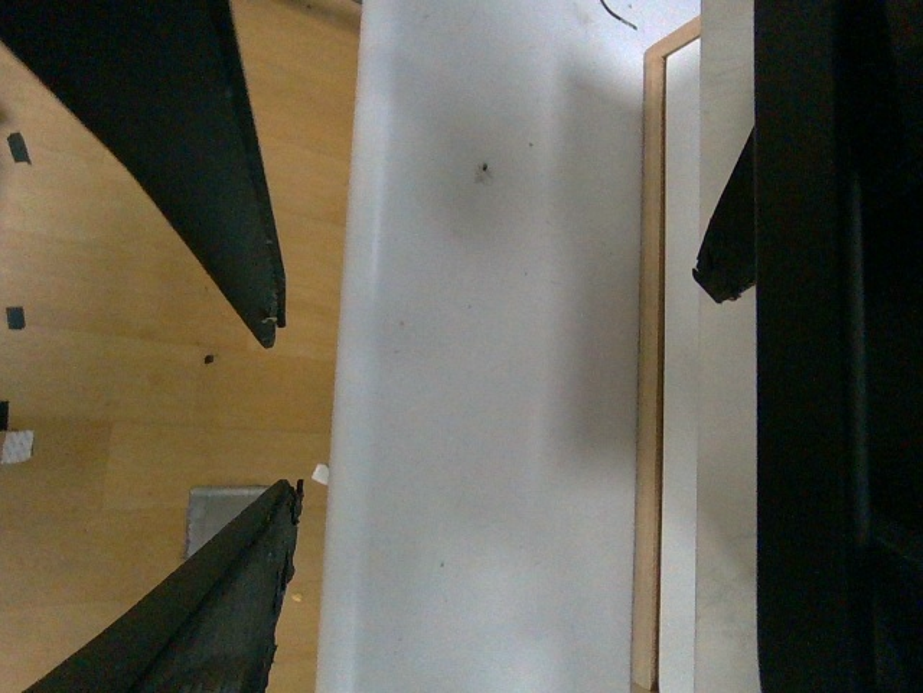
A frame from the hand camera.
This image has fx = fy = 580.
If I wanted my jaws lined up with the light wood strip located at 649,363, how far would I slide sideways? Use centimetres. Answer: right by 9 centimetres
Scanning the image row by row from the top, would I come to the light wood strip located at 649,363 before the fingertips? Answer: yes
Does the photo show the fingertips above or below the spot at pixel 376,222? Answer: below
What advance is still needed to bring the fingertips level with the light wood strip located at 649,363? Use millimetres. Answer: approx. 182 millimetres
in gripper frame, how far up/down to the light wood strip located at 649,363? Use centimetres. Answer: down by 9 centimetres
